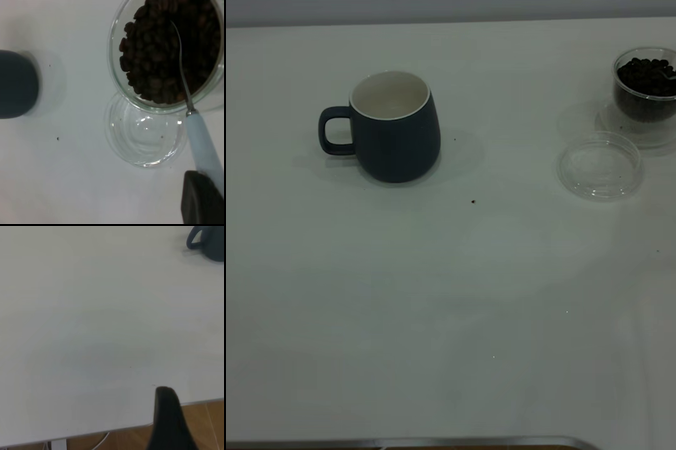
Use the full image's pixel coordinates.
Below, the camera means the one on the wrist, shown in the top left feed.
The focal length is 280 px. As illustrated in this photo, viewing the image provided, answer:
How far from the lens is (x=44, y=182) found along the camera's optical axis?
41.0 cm

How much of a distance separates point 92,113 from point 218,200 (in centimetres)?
25.1

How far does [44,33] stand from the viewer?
388mm

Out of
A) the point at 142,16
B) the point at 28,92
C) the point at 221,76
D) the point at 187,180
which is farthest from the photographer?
the point at 28,92

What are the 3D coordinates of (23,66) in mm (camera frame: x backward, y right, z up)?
(-386, -120, 61)

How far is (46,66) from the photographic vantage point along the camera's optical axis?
390 mm

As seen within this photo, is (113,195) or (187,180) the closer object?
(187,180)

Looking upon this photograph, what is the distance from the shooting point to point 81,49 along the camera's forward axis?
0.346 metres

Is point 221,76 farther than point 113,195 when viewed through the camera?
No

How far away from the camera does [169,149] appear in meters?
0.279

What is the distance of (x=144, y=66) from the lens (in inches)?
7.92

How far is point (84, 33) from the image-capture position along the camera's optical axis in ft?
1.120

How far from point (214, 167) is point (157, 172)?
0.166 metres

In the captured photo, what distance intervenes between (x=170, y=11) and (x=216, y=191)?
126 millimetres

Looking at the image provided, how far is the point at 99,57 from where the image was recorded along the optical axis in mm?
328

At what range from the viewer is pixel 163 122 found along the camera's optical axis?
0.280 m

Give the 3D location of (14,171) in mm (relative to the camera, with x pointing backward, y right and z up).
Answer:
(-460, -159, -97)

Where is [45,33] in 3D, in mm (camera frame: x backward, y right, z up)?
(-387, -91, 107)

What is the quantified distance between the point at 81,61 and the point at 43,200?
215 mm

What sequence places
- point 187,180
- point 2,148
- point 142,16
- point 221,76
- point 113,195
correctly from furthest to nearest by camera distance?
point 2,148, point 113,195, point 142,16, point 221,76, point 187,180

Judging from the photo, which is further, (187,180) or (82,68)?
(82,68)

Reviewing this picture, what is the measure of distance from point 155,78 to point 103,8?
16.0 centimetres

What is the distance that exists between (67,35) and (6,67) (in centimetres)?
8.9
